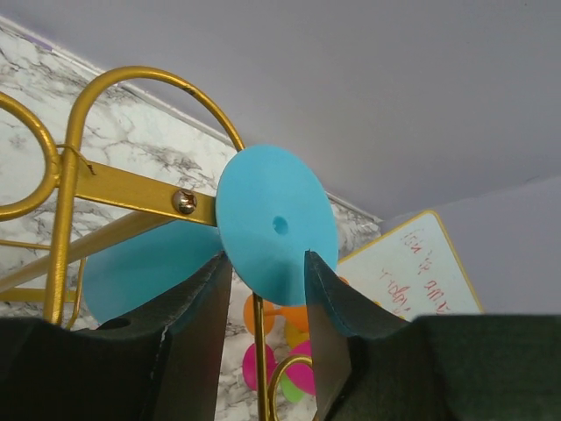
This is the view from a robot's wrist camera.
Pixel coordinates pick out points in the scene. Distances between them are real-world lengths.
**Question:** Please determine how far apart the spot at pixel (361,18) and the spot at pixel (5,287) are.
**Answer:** Approximately 0.445 metres.

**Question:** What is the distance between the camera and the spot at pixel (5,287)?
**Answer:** Approximately 0.242 metres.

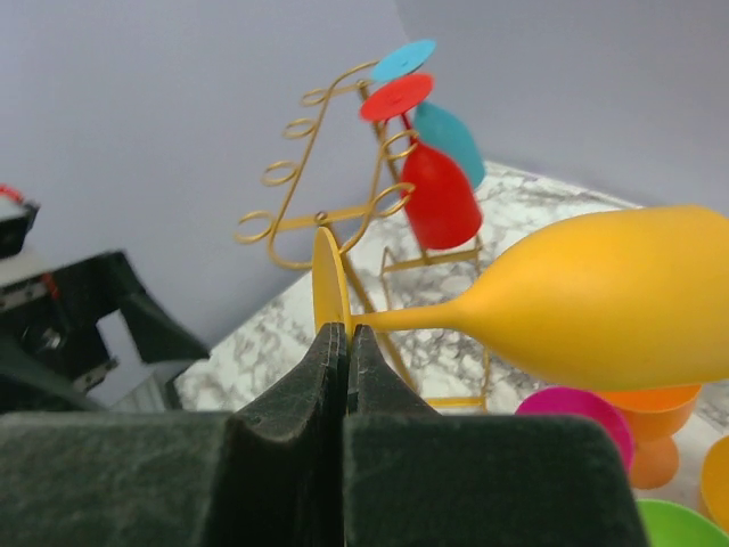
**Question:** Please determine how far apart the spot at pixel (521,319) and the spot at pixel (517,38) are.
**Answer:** Approximately 0.613 metres.

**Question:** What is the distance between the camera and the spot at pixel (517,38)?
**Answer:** Approximately 0.638 metres.

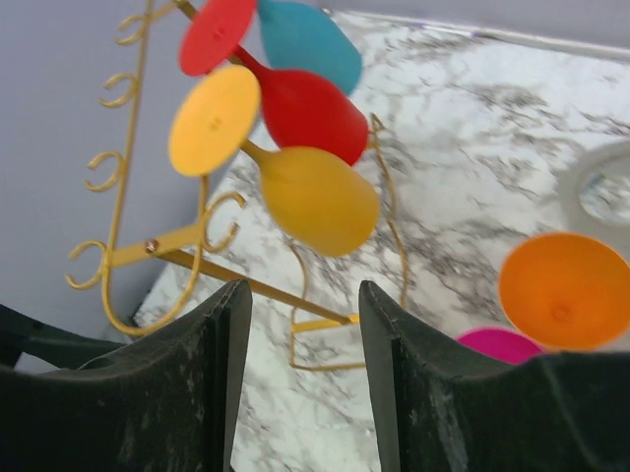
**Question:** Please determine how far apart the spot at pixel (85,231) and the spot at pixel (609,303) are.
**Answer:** Approximately 0.717 metres.

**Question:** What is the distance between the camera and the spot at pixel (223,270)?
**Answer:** Approximately 0.285 metres.

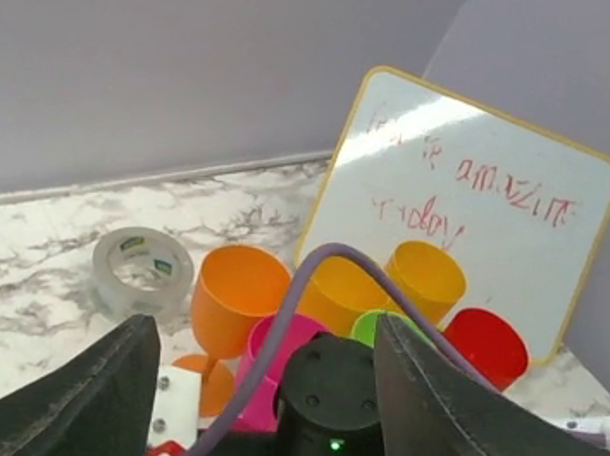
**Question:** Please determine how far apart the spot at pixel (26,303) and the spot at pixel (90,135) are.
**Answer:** Approximately 0.221 metres.

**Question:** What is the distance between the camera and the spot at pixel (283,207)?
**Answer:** Approximately 0.953 metres.

